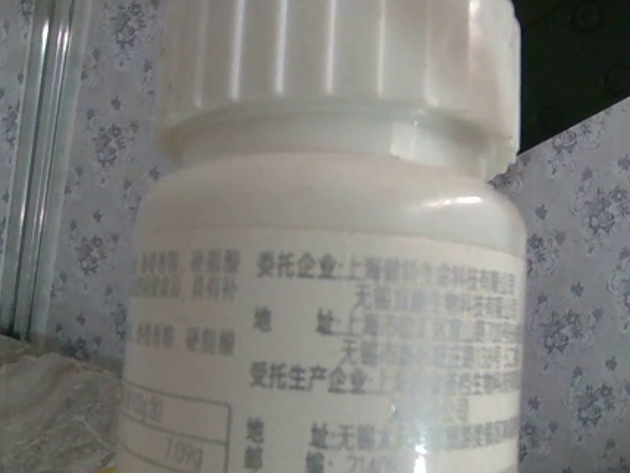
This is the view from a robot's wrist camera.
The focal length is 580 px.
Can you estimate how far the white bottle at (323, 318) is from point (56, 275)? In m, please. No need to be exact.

0.70 meters

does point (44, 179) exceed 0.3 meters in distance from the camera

yes

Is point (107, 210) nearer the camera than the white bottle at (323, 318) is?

no

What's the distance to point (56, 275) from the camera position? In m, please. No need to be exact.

0.68 meters

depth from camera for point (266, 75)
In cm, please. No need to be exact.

6 centimeters

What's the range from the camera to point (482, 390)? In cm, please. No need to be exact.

6 centimeters

